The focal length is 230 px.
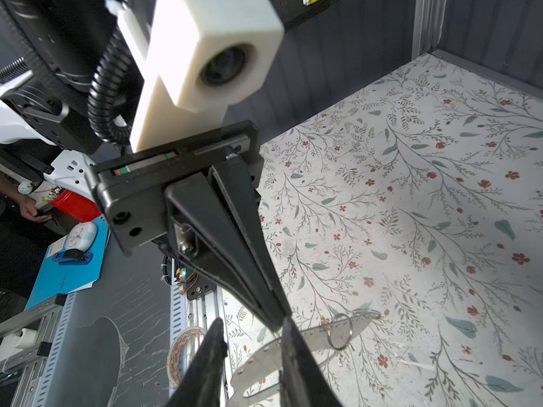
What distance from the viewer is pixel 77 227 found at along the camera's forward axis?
2.421 ft

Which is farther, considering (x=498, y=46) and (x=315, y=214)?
(x=498, y=46)

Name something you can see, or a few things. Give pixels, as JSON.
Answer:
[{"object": "key ring", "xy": [316, 339]}]

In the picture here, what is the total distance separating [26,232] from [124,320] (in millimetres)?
976

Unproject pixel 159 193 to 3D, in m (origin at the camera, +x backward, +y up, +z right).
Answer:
(-0.110, 0.005, -0.055)

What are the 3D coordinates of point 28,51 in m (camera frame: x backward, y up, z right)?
(-0.125, 0.084, -0.143)

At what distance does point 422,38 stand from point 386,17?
0.134 metres

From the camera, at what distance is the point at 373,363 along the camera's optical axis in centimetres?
34.6

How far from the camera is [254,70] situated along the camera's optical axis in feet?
0.265

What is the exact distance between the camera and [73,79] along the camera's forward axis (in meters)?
0.129

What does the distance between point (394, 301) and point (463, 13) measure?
651 mm

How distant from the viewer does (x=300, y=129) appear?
684 mm

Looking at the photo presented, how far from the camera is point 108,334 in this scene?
52.7 cm

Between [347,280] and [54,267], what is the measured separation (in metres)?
0.924

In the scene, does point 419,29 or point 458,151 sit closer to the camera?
point 458,151

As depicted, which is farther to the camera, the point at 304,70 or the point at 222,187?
the point at 304,70

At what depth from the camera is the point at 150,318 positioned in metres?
0.513

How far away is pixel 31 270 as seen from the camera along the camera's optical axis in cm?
103.7
